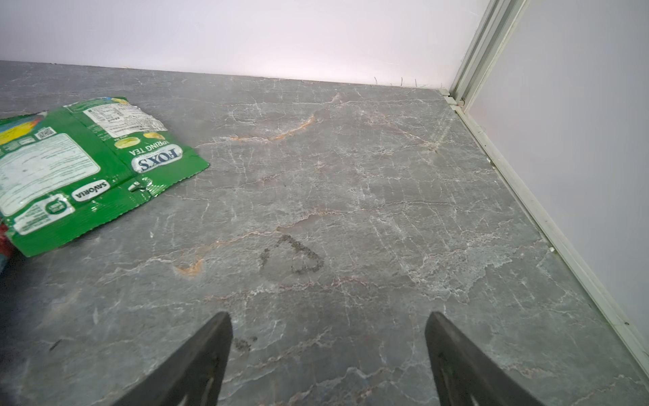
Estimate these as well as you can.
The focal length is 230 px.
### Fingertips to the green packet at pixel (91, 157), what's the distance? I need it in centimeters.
Roughly 23.4 centimeters.

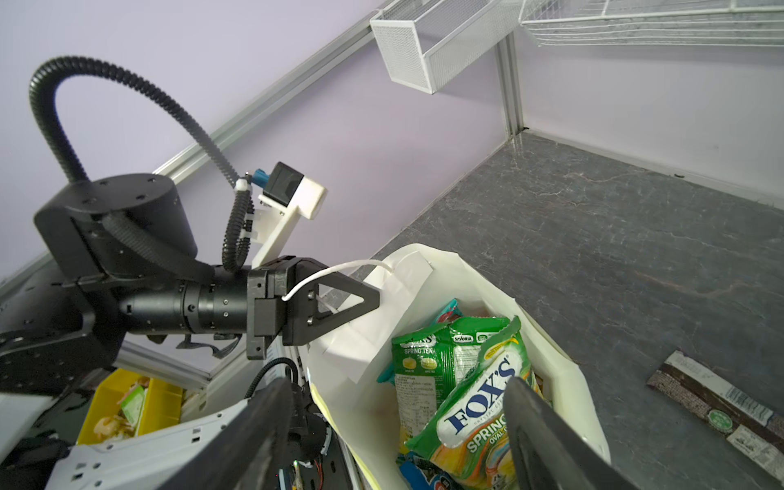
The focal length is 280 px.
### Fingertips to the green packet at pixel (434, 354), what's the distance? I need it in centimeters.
Roughly 22.8 centimeters.

